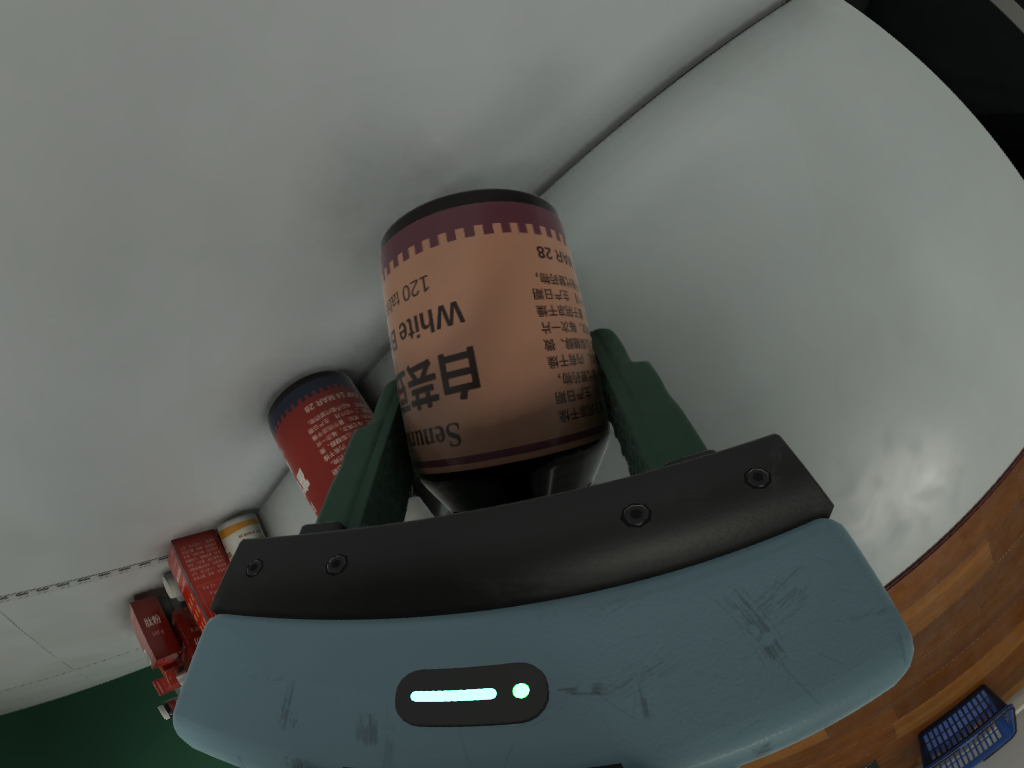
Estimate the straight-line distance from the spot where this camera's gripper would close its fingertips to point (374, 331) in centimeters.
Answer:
12.5

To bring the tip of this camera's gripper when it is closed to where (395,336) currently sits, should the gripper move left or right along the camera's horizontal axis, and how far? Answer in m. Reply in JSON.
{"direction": "left", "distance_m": 0.031}

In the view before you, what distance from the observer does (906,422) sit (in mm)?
135

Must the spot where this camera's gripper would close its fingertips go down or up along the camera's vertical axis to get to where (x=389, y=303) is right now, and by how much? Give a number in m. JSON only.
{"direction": "up", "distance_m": 0.022}

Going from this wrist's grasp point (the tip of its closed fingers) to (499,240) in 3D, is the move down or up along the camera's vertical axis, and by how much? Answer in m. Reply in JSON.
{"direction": "up", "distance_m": 0.037}

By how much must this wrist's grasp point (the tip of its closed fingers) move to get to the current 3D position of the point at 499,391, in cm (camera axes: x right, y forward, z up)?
(0.1, -4.9, -0.5)

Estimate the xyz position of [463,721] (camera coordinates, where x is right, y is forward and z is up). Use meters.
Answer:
(-0.005, 0.035, -0.038)

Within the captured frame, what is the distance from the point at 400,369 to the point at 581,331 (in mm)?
55

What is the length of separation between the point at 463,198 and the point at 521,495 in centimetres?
8.5

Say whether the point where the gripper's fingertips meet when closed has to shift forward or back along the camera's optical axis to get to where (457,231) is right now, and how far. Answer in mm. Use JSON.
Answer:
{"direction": "back", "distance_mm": 45}

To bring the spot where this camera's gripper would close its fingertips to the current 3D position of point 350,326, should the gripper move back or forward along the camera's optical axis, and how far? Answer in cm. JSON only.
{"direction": "forward", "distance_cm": 6.9}

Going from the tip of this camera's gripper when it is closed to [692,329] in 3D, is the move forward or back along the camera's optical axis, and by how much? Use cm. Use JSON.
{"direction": "forward", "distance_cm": 3.2}

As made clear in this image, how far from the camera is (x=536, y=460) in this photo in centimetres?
10.4

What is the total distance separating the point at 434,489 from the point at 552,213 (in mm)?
93

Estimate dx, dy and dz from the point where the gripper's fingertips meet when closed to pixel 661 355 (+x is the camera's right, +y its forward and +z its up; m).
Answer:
(0.077, 0.039, 0.011)

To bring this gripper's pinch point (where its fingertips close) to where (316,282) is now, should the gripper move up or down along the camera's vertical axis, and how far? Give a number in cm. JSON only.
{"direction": "up", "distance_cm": 4.5}

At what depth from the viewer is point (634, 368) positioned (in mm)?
114

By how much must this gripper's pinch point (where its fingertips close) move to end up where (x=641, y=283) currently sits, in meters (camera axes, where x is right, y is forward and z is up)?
(0.069, 0.041, 0.048)

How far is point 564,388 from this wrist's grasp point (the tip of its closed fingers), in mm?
48

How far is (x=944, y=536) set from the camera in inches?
4.77
